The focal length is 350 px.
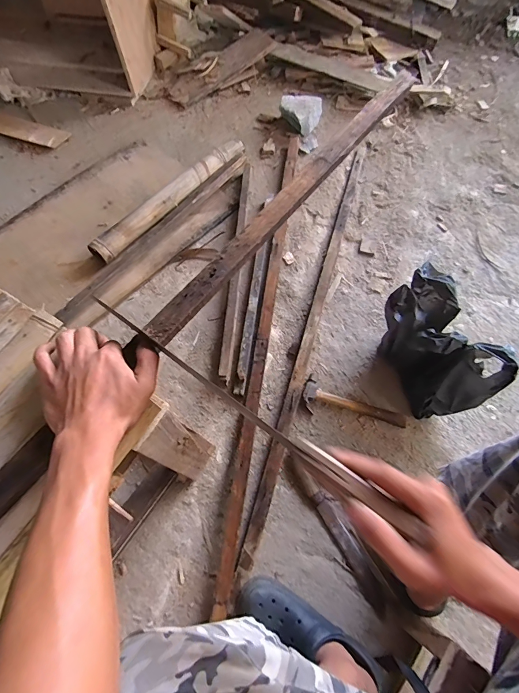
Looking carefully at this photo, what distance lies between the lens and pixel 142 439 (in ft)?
1.30

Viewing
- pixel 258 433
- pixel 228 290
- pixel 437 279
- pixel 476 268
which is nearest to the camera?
pixel 437 279

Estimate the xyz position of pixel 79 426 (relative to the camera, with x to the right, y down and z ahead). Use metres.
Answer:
(-0.163, 0.073, 0.316)

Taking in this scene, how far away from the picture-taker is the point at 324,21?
1.23 meters

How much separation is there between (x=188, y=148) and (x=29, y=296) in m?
0.69

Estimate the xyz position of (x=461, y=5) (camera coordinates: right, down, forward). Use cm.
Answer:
(77.3, -130.3, 133.3)

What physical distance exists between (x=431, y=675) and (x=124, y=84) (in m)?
1.75

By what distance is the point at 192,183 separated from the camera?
1009mm

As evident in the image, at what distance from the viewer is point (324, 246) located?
0.99 meters

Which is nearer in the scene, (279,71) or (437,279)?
(437,279)

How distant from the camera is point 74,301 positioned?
0.86 meters

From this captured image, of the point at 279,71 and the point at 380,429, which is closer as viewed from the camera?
the point at 380,429

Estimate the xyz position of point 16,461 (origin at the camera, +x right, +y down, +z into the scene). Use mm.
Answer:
(-238, 112, 341)

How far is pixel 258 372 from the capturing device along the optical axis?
81.7 centimetres

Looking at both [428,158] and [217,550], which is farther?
[428,158]

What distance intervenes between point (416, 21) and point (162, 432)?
163.3cm

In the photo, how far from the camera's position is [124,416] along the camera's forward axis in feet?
1.14

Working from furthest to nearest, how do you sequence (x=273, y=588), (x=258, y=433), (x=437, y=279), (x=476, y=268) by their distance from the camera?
1. (x=476, y=268)
2. (x=258, y=433)
3. (x=437, y=279)
4. (x=273, y=588)

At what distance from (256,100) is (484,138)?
79.8 centimetres

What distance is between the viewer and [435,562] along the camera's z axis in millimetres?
260

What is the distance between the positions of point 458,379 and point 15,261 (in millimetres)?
1140

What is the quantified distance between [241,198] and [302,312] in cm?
38.8

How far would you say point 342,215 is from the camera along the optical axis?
1.03 meters
